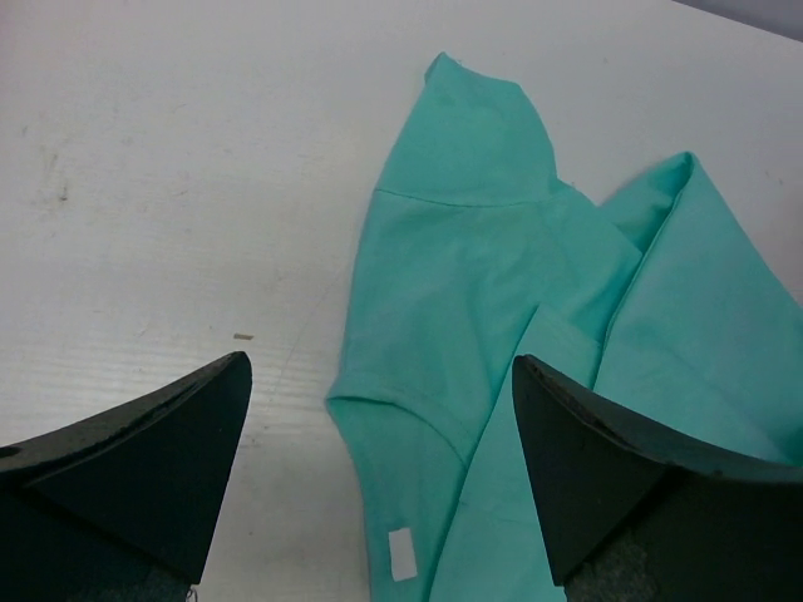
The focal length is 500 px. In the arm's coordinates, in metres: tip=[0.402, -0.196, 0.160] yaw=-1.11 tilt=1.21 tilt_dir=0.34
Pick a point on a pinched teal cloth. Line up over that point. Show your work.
Pinched teal cloth: at (643, 294)
Where the gripper would land: (318, 407)
Offset right in the picture ≈ 0.227 m
Offset up in the picture ≈ 0.089 m
Picture right, in the arm's axes = (cos(yaw), sin(yaw)) = (cos(-1.11), sin(-1.11)) = (0.445, -0.896)
Picture up, in the arm's axes = (-sin(yaw), cos(yaw)) = (0.896, 0.445)
Move = offset right * picture right + offset up * picture up = 0.227 * (0.445, -0.896) + 0.089 * (0.896, 0.445) = (0.181, -0.164) m
Goal = tip + move = (0.402, -0.196) + (0.181, -0.164) = (0.583, -0.360) m
Distance to move = sqrt(0.181^2 + (-0.164)^2) = 0.244 m
Lined up already (within 0.02 m)? 0.244 >= 0.02, so no
